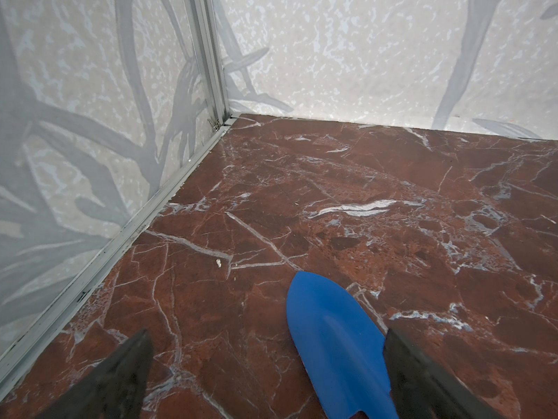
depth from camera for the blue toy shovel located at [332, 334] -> 171 millimetres
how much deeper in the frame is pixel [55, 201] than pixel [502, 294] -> 41 millimetres
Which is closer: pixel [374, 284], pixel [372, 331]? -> Pixel [372, 331]
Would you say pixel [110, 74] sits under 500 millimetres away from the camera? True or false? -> True
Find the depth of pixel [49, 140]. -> 223 millimetres
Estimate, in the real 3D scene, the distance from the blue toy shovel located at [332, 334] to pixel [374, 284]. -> 59 millimetres
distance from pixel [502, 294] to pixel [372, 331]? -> 113 millimetres
